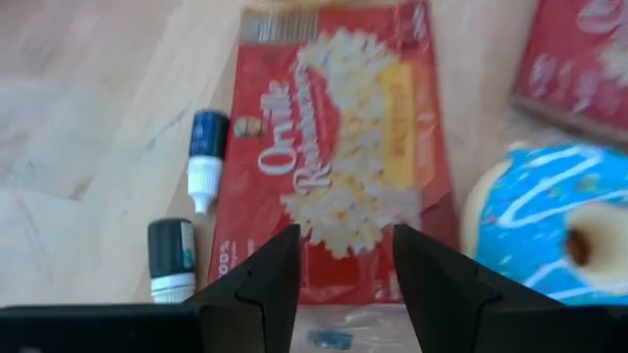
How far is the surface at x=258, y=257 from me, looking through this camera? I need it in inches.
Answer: 3.1 inches.
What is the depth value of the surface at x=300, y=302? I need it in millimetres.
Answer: 126 millimetres.
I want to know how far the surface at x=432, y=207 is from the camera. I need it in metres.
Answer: 0.132 metres.
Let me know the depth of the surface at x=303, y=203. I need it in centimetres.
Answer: 13.3 centimetres.
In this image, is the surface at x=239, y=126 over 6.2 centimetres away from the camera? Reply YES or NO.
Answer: YES.
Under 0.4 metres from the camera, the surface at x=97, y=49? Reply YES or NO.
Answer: YES.
